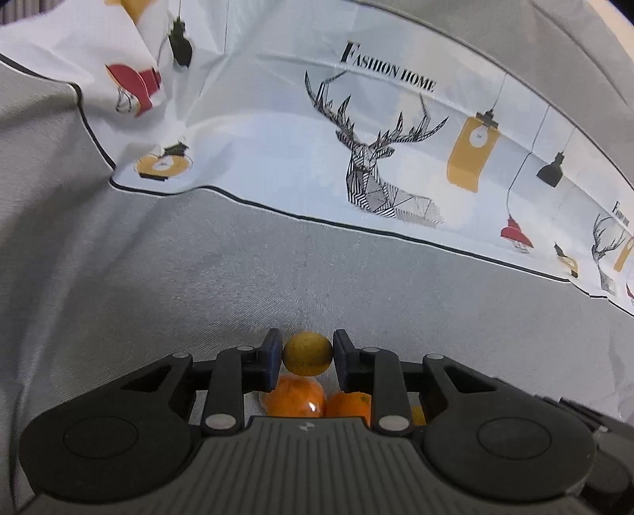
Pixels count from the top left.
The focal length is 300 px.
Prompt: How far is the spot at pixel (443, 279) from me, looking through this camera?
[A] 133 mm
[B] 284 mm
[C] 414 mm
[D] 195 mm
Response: B

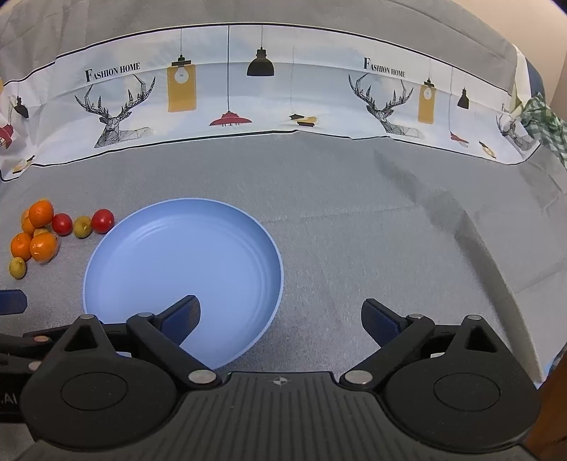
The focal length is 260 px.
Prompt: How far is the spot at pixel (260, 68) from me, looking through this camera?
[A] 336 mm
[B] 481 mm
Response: B

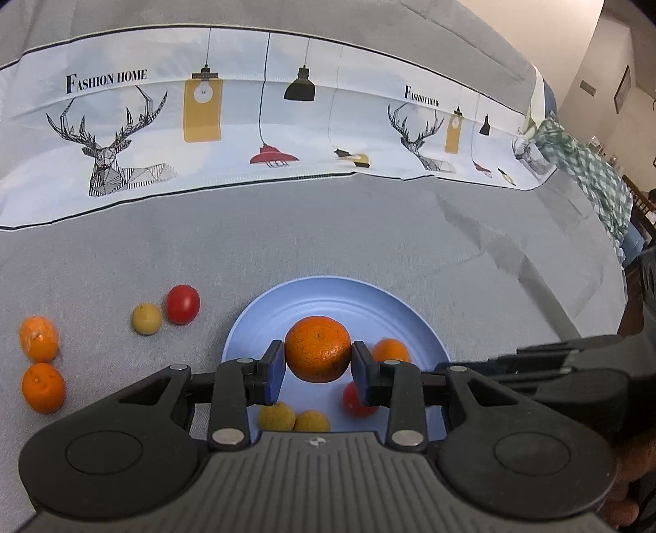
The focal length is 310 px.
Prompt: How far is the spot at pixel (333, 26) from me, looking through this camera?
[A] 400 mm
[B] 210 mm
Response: A

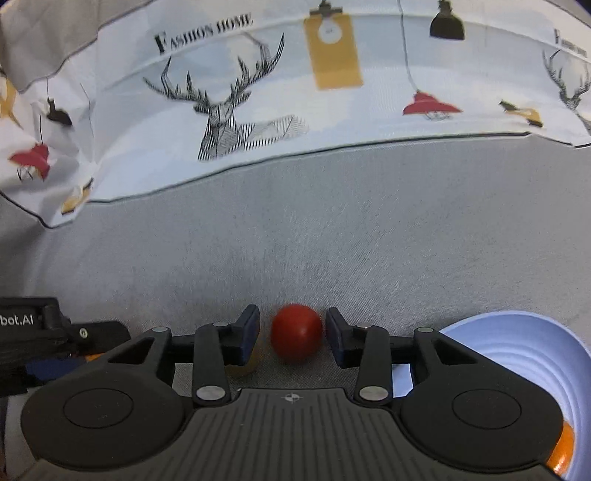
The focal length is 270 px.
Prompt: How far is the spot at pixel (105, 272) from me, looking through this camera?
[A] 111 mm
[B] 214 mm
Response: B

